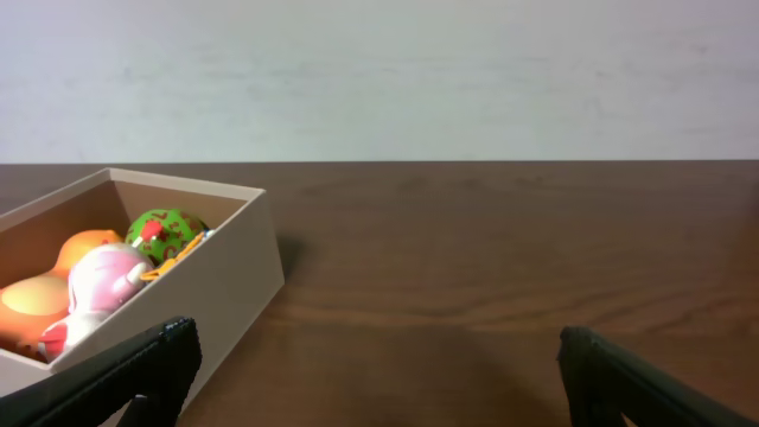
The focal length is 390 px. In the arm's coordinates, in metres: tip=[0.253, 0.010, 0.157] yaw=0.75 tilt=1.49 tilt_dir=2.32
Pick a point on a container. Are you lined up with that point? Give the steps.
Container: pixel (231, 279)
Going straight down, the gripper lands: below the image
Gap right in the image ~ -0.124 m
Gap up in the image ~ 0.171 m
Image right, in the arm's axes = (cos(yaw), sin(yaw)) = (cos(0.75), sin(0.75)) = (0.732, 0.682)
Image up, in the arm's axes = (-sin(yaw), cos(yaw)) = (-0.682, 0.732)
Move = gap right * image right + gap up * image up = -0.124 * (0.732, 0.682) + 0.171 * (-0.682, 0.732) = (-0.207, 0.041) m
New position = tip + move = (0.253, 0.010) + (-0.207, 0.041) = (0.046, 0.051) m
Length of the move = sqrt((-0.207)**2 + 0.041**2) = 0.211 m
Lined up (within 0.02 m)? 0.211 >= 0.02, so no
